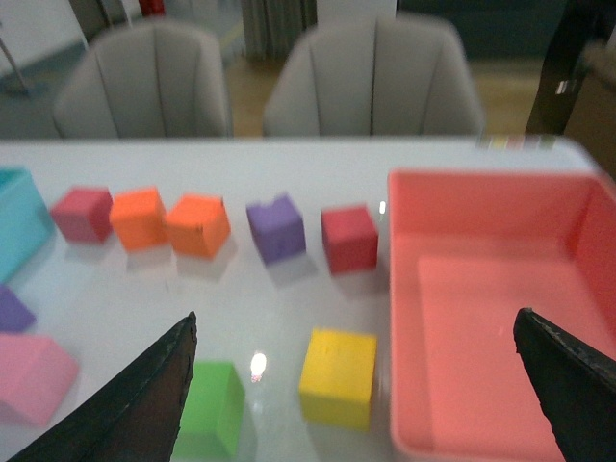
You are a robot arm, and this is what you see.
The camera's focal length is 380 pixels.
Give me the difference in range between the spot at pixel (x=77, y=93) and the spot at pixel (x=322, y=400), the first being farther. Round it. 24 inches farther.
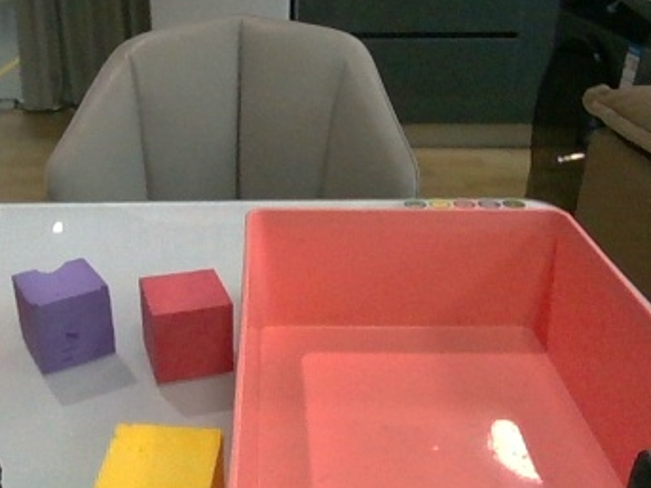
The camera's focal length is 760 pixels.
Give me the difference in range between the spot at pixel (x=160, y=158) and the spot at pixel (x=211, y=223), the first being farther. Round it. 9 inches farther.
